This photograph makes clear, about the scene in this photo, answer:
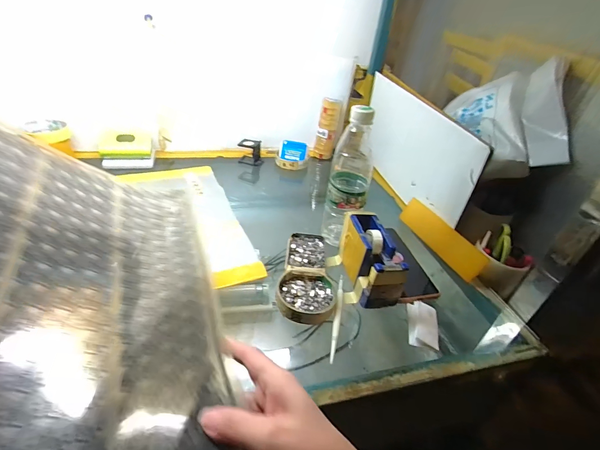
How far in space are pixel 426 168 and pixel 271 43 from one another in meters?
0.517

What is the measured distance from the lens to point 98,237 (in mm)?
465

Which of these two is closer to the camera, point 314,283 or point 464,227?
point 314,283

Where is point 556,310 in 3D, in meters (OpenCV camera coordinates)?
(0.674, 0.226, 0.852)

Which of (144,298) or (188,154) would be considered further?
(188,154)

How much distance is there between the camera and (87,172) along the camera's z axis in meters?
0.535

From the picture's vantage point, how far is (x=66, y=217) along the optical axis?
450 mm

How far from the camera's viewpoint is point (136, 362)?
0.327 metres

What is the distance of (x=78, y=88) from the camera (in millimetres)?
749

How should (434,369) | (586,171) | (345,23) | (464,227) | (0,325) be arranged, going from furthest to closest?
(345,23) > (464,227) > (586,171) > (434,369) > (0,325)

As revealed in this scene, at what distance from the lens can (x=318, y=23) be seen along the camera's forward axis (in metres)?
0.801

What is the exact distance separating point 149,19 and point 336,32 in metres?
0.442

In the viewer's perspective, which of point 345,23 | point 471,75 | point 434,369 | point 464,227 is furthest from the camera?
point 345,23

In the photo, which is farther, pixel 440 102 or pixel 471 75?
pixel 440 102

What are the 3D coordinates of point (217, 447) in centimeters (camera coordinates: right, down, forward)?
(-5.7, 15.5, 22.6)

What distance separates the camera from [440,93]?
838 mm

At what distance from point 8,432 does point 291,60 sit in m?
0.859

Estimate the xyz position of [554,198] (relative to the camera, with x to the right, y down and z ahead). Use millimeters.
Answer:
(407, -43, 519)

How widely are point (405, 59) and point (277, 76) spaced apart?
1.327 feet

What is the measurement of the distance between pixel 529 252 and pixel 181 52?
2.838 ft

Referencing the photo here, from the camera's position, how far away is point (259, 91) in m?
0.863

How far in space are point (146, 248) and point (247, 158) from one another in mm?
383

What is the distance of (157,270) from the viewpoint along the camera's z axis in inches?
17.64
